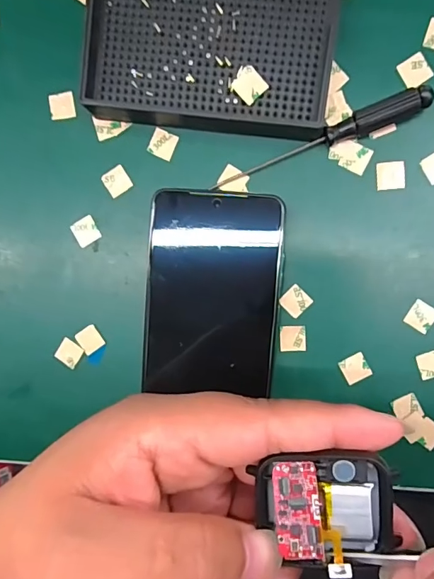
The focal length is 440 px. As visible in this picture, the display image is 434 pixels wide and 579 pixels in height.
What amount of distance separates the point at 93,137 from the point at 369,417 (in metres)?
0.235

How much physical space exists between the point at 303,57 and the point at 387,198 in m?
0.090

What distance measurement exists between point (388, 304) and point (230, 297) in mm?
93

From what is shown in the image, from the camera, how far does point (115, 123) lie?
0.282 m

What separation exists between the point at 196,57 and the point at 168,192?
0.247 feet

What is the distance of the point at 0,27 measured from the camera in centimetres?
29.5

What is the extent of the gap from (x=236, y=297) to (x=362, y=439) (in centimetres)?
13.5

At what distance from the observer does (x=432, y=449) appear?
0.250 metres

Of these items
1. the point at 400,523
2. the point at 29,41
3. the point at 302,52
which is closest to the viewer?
the point at 400,523

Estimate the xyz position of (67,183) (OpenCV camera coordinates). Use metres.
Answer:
(-0.092, -0.065, 0.288)

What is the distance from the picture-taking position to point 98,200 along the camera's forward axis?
28.6 cm

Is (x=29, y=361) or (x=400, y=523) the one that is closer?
(x=400, y=523)

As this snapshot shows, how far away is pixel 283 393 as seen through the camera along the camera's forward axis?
0.262 metres

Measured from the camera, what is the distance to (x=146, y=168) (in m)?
0.278

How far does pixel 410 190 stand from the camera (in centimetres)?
25.2

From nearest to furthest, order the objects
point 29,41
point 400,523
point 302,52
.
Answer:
point 400,523, point 302,52, point 29,41

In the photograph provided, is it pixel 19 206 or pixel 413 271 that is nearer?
pixel 413 271

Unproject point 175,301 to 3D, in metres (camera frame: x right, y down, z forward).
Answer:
(-0.024, 0.008, 0.262)

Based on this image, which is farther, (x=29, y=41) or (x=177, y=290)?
(x=29, y=41)

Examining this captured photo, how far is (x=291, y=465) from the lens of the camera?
5.57 inches

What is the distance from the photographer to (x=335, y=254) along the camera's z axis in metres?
0.259

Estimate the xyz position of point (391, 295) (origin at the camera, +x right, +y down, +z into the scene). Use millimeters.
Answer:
(103, 4, 254)

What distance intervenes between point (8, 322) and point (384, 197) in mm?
249
